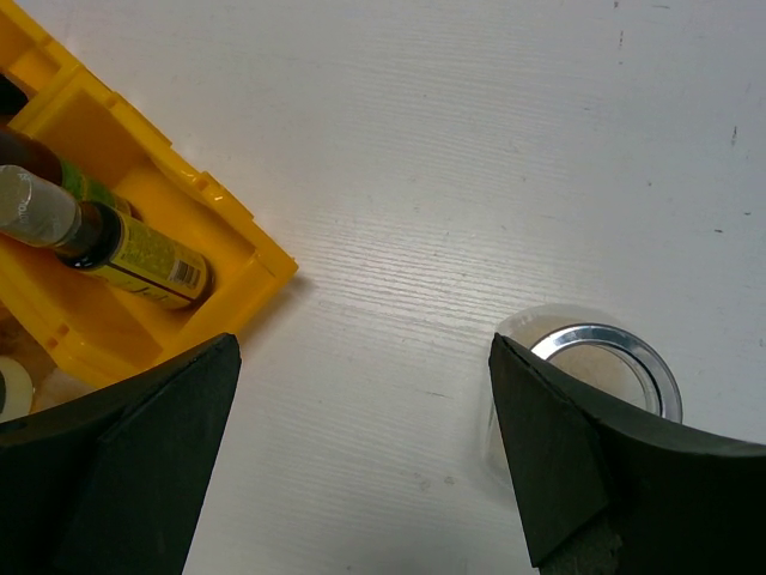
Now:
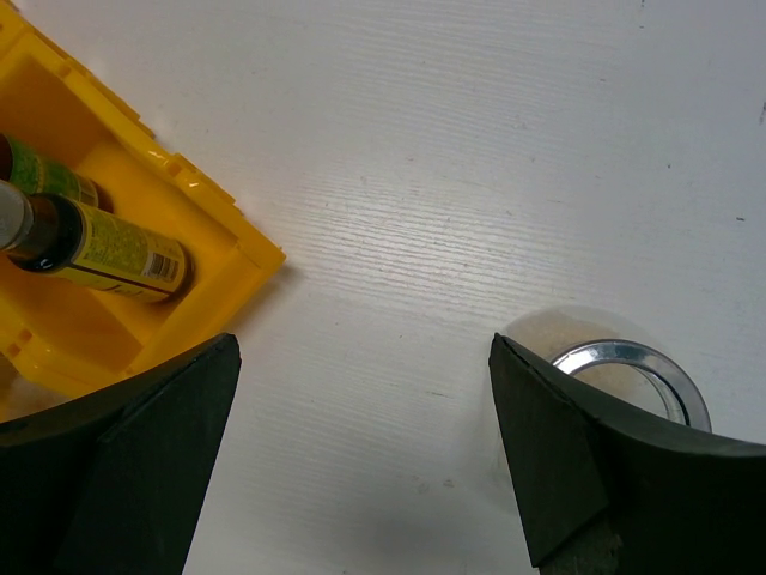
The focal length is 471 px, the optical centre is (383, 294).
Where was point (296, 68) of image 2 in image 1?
[310, 102]
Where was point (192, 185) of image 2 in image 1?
[217, 198]
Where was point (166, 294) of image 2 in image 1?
[188, 300]
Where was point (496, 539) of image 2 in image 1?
[494, 535]
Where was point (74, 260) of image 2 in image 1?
[112, 259]
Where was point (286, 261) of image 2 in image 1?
[298, 272]
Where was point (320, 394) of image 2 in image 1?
[327, 395]
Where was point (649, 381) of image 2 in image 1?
[623, 361]
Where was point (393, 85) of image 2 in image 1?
[397, 116]
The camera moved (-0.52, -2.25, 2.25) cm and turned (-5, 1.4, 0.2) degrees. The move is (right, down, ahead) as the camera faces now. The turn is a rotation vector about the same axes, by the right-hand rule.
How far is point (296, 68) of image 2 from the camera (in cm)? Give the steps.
Same point in image 1: (310, 102)
Lens distortion: small
Without the rotation = (310, 102) rotated by (5, -1.4, -0.2) degrees = (294, 52)
Parallax in y = 52 - 68 = -16 px
Pixels from centre = 52 - 294 = -242 px
Depth = (focal length * move down - pixels from centre * move ahead) / parallax = (471 * (-2.25) - (-242) * 2.25) / (-16) = (-1059.75 - (-544.5)) / (-16) = -515.25 / (-16) = 32.2 cm
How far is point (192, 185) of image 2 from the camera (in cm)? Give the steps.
Same point in image 1: (217, 198)
Lens distortion: small
Without the rotation = (217, 198) rotated by (5, -1.4, -0.2) degrees = (200, 154)
Parallax in y = 154 - 185 = -31 px
Pixels from centre = 154 - 294 = -140 px
Depth = (focal length * move down - pixels from centre * move ahead) / parallax = (471 * (-2.25) - (-140) * 2.25) / (-31) = (-1059.75 - (-315)) / (-31) = -744.75 / (-31) = 24.0 cm
